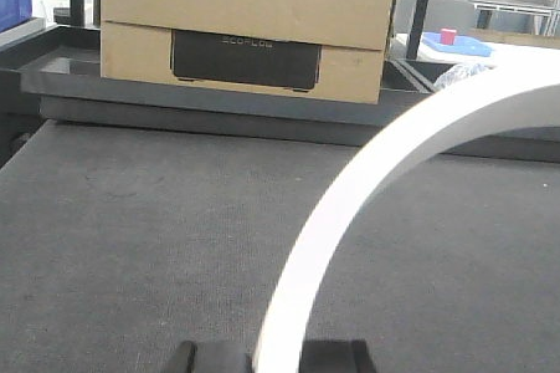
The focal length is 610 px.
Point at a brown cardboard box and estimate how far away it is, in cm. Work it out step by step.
Location: (247, 13)
Opposite edges: (100, 4), (388, 35)
Size in the image = sqrt((388 - 100)^2 + (35 - 4)^2) = 290 px
Physical size: about 45.2 cm
Distance = focal length * physical size / size in the image = 610 * 45.2 / 290 = 95.1 cm
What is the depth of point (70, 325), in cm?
53.5
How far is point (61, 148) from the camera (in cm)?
90.6
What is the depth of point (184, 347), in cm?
10.4
